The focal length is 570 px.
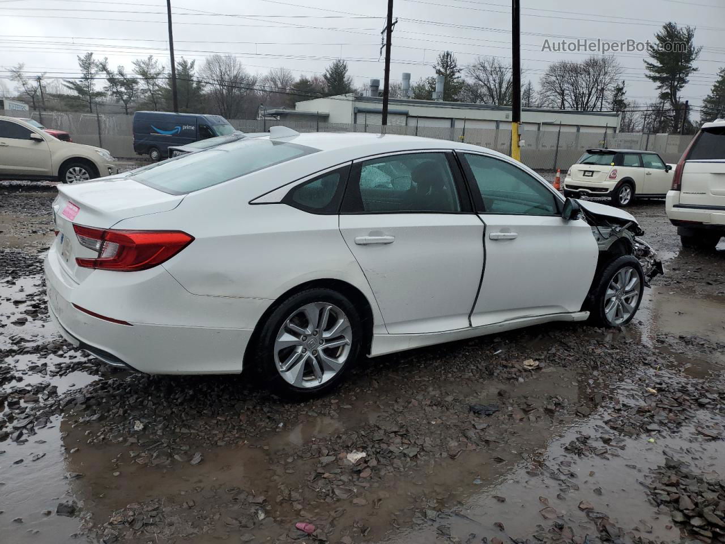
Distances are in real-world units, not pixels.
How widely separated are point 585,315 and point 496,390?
1388 millimetres

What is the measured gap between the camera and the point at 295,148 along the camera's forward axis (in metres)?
3.60

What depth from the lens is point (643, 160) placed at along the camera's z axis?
15930 mm

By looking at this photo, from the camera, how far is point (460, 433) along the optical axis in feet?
10.6

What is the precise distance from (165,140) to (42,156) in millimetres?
13137

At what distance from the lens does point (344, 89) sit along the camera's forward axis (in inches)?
2653

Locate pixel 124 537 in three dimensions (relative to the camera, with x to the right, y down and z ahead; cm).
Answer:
(-97, 108, 230)

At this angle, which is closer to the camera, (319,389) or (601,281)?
(319,389)

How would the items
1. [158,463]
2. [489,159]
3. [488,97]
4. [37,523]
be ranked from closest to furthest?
[37,523]
[158,463]
[489,159]
[488,97]

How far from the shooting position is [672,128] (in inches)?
2078

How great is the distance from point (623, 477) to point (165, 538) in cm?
222

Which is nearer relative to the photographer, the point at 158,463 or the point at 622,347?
the point at 158,463

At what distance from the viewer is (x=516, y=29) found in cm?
1606

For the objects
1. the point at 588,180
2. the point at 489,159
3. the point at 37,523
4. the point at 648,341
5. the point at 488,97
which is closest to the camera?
the point at 37,523

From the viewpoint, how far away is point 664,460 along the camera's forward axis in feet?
10.0

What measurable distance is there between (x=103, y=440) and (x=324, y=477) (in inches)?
47.4

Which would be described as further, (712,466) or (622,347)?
(622,347)

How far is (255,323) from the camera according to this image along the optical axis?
3043mm

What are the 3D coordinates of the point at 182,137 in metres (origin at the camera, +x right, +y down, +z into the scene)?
(-7.84, -5.87, 24.67)

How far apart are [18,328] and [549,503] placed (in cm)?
402

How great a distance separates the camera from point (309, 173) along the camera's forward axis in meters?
3.29

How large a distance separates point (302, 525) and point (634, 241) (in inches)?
174

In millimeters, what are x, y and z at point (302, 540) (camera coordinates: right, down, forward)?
(-247, 1113, 2342)
